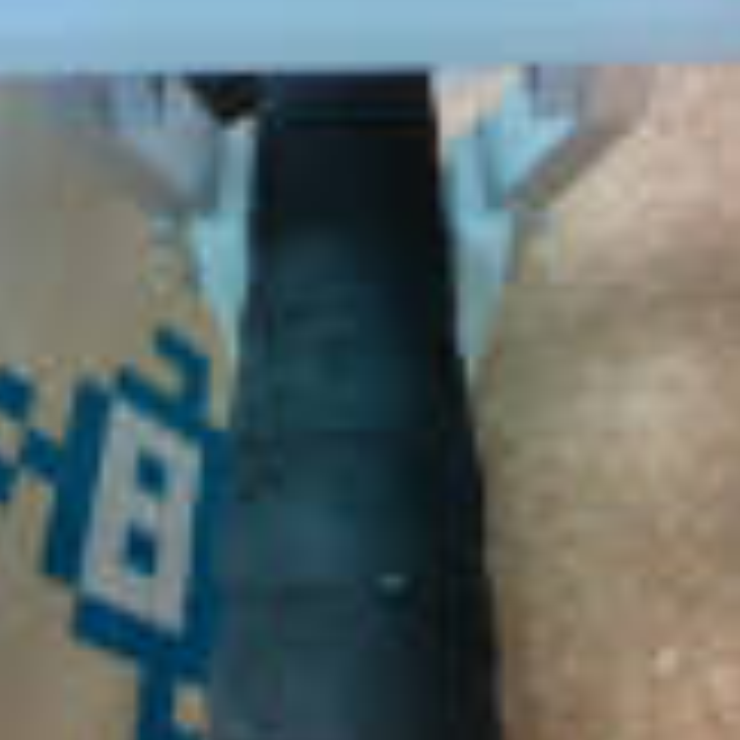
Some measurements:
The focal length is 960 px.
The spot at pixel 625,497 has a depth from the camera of 24.6 cm.
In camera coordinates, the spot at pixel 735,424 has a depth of 24.3 cm.
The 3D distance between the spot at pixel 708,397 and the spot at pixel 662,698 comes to 7.8 cm.
